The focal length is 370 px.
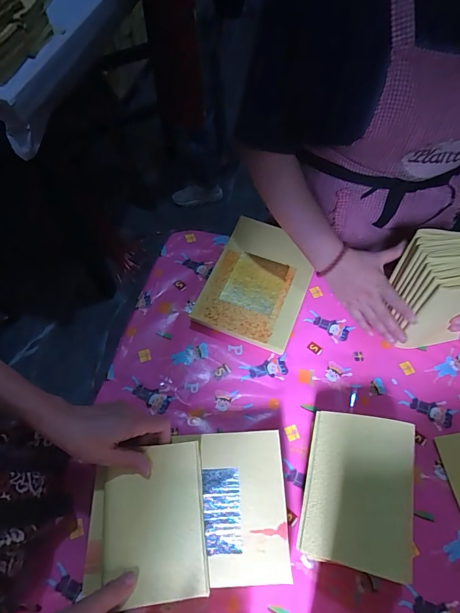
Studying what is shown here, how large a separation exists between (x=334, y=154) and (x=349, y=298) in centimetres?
22.6

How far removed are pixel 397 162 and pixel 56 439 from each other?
576mm

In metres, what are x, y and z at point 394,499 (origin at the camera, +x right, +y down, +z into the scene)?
(0.179, 0.210, 0.393)

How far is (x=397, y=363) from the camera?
0.582 metres

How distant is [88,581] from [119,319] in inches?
46.99

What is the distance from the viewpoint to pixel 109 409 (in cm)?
41.7

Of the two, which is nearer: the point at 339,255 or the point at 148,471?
the point at 148,471

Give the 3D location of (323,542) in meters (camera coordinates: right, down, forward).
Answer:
(0.102, 0.260, 0.397)

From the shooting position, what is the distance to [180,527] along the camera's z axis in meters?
0.416

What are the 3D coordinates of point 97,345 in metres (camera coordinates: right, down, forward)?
(-0.541, 0.161, 1.504)

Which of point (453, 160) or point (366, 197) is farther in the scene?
point (366, 197)

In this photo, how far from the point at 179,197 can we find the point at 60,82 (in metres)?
0.625

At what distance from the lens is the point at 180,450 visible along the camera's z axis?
446 mm

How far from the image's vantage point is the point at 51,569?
44.1 centimetres

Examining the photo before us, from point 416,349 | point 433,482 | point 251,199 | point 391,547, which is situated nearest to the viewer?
point 391,547

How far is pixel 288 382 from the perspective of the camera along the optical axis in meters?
0.567

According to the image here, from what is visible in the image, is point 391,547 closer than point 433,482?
Yes

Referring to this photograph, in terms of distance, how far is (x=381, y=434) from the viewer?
434 millimetres

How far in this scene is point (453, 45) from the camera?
0.403 m

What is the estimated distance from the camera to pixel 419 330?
55.4cm

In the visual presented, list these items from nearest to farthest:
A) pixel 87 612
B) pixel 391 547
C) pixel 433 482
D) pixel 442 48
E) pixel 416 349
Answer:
pixel 87 612 < pixel 391 547 < pixel 442 48 < pixel 433 482 < pixel 416 349

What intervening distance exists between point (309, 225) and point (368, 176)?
0.443 ft

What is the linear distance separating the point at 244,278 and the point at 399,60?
1.152ft
